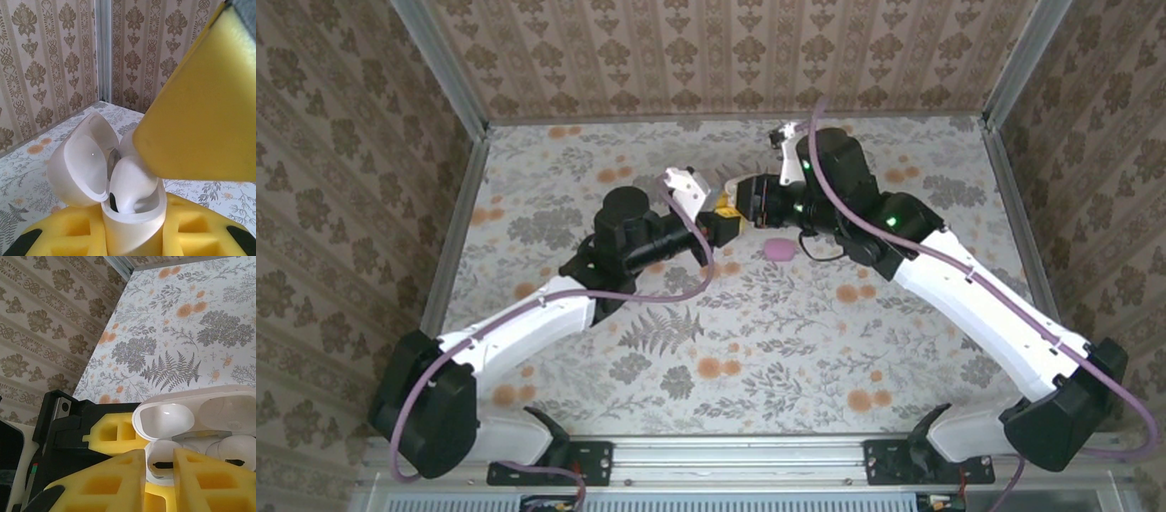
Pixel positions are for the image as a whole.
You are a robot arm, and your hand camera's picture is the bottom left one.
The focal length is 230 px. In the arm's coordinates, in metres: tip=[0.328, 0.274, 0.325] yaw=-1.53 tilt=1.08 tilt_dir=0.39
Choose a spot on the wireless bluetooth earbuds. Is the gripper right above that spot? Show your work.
Wireless bluetooth earbuds: pixel (165, 456)
Spot straight below the gripper: (169, 461)
Gap right in the picture ~ -0.002 m
Gap up in the picture ~ 0.002 m
Picture right, in the arm's axes = (cos(yaw), sin(yaw)) = (cos(-1.53), sin(-1.53)) = (0.041, -0.999)
Picture up, in the arm's axes = (-sin(yaw), cos(yaw)) = (0.999, 0.041)
Move = gap right * picture right + gap up * picture up = -0.002 * (0.041, -0.999) + 0.002 * (0.999, 0.041) = (0.002, 0.002) m
Target = tip + move = (0.328, 0.274) + (0.002, 0.002) = (0.330, 0.276) m
Length of the move = sqrt(0.002**2 + 0.002**2) = 0.003 m
Lined up (within 0.02 m)? 0.003 < 0.02, so yes
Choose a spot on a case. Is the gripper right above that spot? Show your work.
Case: pixel (201, 413)
Spot straight below the gripper: (169, 461)
Gap right in the picture ~ 0.019 m
Gap up in the picture ~ 0.017 m
Picture right, in the arm's axes = (cos(yaw), sin(yaw)) = (cos(-1.53), sin(-1.53)) = (0.041, -0.999)
Picture up, in the arm's axes = (-sin(yaw), cos(yaw)) = (0.999, 0.041)
Move = gap right * picture right + gap up * picture up = 0.019 * (0.041, -0.999) + 0.017 * (0.999, 0.041) = (0.018, -0.018) m
Target = tip + move = (0.328, 0.274) + (0.018, -0.018) = (0.346, 0.256) m
Length of the move = sqrt(0.018**2 + (-0.018)**2) = 0.025 m
Lined up (within 0.02 m)? 0.025 >= 0.02, so no
